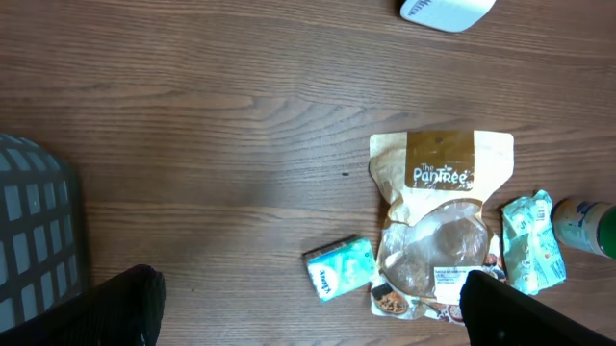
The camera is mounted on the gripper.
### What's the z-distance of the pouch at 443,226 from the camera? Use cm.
35.0 centimetres.

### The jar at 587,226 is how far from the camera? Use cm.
38.2 centimetres.

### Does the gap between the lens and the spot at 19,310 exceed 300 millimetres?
No.

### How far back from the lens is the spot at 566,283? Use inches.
17.2 inches.

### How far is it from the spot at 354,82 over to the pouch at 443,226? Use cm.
19.4 centimetres.

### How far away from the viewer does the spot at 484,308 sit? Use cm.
8.4 centimetres.

